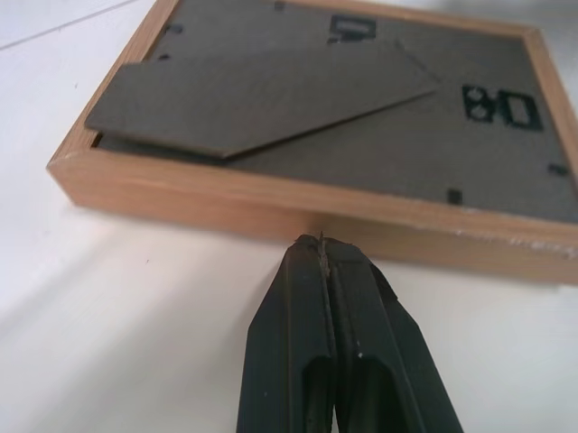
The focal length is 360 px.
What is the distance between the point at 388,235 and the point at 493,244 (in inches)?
1.11

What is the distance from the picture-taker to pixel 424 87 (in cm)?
12.6

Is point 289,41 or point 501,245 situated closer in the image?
point 501,245

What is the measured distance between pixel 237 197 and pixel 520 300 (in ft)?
0.300

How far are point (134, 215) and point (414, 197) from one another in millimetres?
82

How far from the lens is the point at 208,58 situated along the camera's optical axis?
122 millimetres

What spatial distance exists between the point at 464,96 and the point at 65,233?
14.2 centimetres

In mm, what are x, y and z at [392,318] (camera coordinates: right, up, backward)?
(19, -19, -66)

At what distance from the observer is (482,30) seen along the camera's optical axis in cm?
15.5

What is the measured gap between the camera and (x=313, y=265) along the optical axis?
0.246 feet

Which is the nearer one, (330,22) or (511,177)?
(511,177)

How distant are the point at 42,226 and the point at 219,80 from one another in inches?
2.83

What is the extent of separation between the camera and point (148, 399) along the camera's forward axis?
8.7cm

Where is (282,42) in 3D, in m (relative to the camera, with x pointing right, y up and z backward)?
(-0.003, 0.066, -0.133)

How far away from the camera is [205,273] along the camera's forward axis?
0.341 ft

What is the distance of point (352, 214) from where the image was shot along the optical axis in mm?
92

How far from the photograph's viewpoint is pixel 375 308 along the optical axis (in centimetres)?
6.3

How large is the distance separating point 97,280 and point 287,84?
0.276 ft

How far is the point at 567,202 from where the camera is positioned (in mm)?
103

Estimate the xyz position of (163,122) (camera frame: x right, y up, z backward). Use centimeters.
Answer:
(-3.6, 2.7, -10.2)

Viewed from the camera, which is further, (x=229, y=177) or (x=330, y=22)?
(x=330, y=22)
